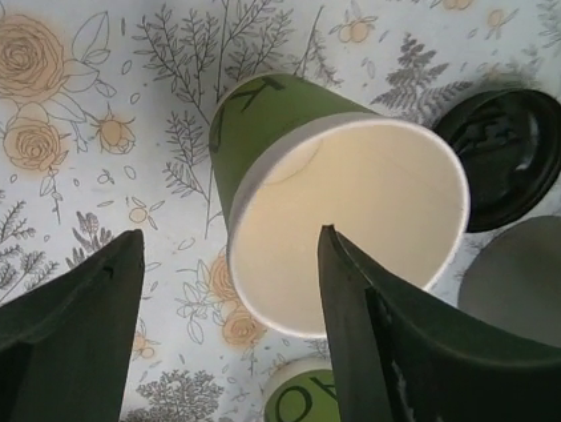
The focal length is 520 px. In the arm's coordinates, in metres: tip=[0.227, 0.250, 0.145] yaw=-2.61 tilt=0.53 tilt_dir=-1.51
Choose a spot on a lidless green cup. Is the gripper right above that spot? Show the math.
Lidless green cup: pixel (336, 168)
Where the gripper would land: (168, 115)
Error right in the picture ≈ 0.069 m
Error up in the picture ≈ -0.015 m
Picture right, in the arm's axes = (cos(yaw), sin(yaw)) = (cos(-2.61), sin(-2.61)) = (-0.862, -0.507)
Picture up, in the arm's axes = (-sin(yaw), cos(yaw)) = (0.507, -0.862)
Move = error right × picture right + error up × picture up = 0.069 × (-0.862, -0.507) + (-0.015) × (0.507, -0.862) = (-0.067, -0.022) m
New position = tip + move = (0.227, 0.250) + (-0.067, -0.022) = (0.160, 0.228) m
Distance to move = √((-0.067)² + (-0.022)²) = 0.071 m
Lined up (within 0.02 m)? 0.071 ≥ 0.02, so no
